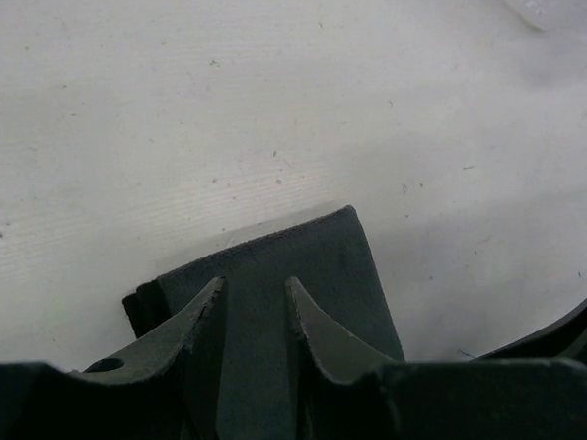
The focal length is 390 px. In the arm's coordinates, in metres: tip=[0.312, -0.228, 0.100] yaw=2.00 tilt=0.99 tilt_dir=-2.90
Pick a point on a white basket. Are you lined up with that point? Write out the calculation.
White basket: pixel (549, 3)
Going straight down, the gripper lands at: (220, 277)
Error right in the image ≈ 0.254 m
Error up in the image ≈ 0.218 m
Image right, in the arm's axes = (cos(yaw), sin(yaw)) = (cos(2.00), sin(2.00)) = (-0.416, 0.909)
Image up, in the arm's axes = (-sin(yaw), cos(yaw)) = (-0.909, -0.416)
Move = error right · image right + error up · image up = 0.254 · (-0.416, 0.909) + 0.218 · (-0.909, -0.416) = (-0.304, 0.140) m
Target = tip + move = (0.312, -0.228) + (-0.304, 0.140) = (0.008, -0.088) m
Distance to move = √((-0.304)² + 0.140²) = 0.335 m
Lined up (within 0.02 m)? 0.335 ≥ 0.02, so no
